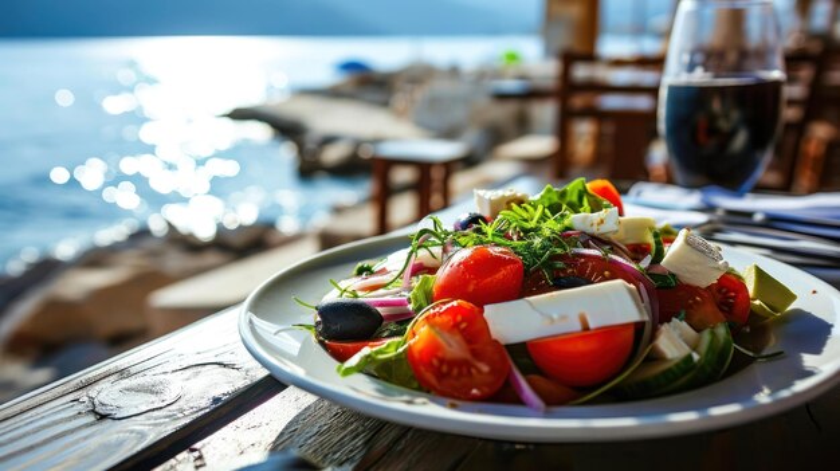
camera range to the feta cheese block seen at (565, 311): 42.8 centimeters.
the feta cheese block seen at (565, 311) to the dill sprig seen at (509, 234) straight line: 8.7 centimeters.
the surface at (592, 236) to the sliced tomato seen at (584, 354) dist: 9.3 centimeters.
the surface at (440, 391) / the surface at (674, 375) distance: 8.6 centimeters.
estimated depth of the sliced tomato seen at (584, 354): 41.9 centimeters.
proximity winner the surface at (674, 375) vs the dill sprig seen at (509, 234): The surface at (674, 375).
